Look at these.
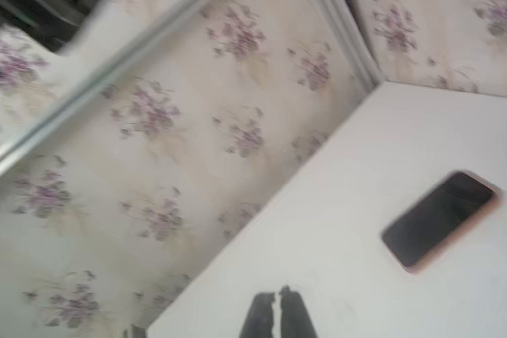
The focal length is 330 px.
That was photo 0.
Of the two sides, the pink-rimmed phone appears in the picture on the right.
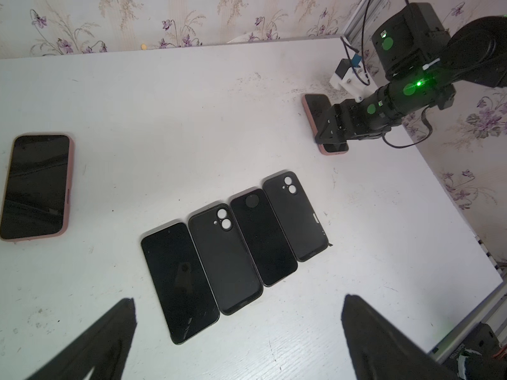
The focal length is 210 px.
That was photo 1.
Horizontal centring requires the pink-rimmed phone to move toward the right.
